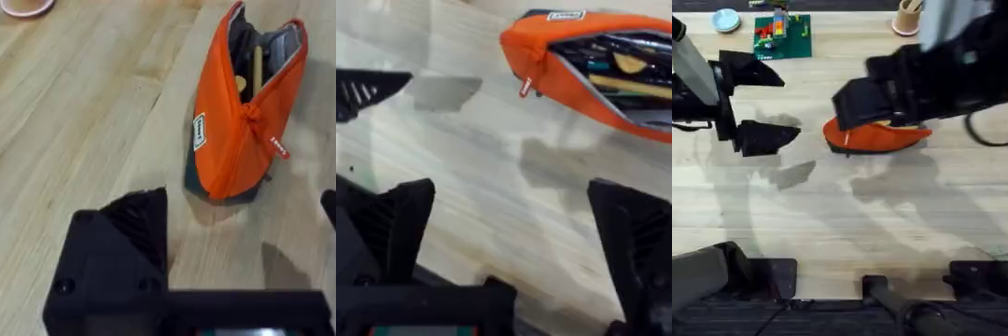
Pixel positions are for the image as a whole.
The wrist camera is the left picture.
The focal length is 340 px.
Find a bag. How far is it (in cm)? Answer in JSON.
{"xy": [231, 132], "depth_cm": 29.9}
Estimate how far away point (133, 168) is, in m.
0.382
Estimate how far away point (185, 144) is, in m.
0.397
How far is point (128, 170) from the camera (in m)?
0.382
